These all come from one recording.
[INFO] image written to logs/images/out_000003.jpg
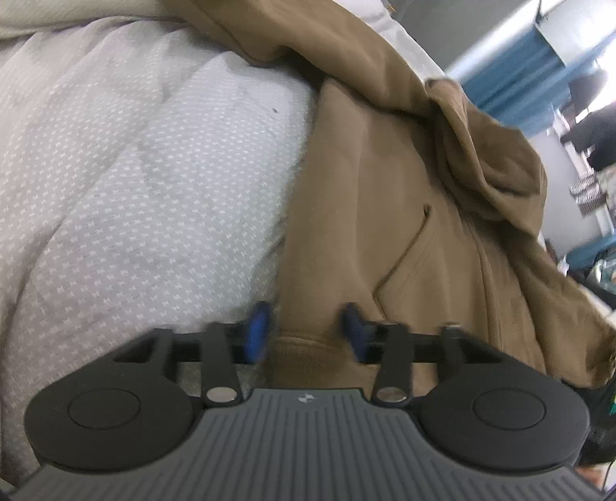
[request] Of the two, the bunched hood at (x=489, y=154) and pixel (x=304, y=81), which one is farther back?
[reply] The bunched hood at (x=489, y=154)
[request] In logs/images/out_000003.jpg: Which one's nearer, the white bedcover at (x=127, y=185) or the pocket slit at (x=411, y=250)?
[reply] The white bedcover
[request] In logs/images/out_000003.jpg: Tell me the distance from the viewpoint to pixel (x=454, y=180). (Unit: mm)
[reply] About 380mm
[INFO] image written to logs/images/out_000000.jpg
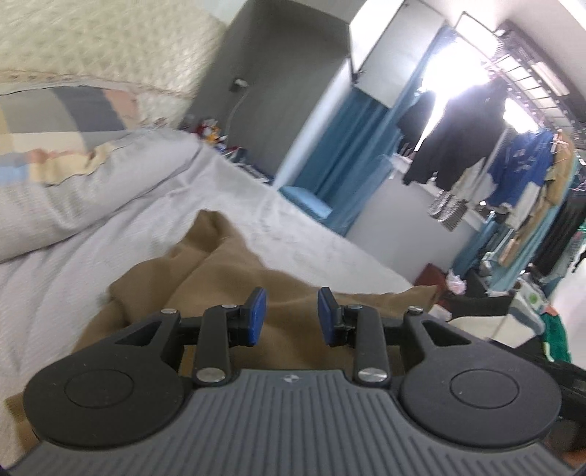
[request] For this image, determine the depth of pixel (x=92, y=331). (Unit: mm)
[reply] About 200mm
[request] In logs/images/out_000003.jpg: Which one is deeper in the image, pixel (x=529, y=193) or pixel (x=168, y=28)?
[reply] Pixel (x=529, y=193)
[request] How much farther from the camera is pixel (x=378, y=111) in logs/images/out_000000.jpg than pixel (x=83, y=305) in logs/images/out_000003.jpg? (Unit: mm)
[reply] 1979mm
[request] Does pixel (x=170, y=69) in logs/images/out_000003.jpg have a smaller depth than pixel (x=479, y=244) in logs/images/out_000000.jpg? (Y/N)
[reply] Y
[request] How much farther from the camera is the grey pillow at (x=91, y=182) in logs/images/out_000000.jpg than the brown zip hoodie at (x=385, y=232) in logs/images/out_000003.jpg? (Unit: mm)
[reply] 91mm
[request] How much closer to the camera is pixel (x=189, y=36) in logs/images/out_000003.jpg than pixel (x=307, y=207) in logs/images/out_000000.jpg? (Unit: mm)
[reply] 1531mm
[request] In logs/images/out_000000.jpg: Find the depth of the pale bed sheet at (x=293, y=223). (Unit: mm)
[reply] About 830mm
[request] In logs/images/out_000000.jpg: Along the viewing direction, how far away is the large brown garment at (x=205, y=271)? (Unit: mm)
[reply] About 294mm
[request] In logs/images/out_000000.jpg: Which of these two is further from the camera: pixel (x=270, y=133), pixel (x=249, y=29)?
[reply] Pixel (x=270, y=133)
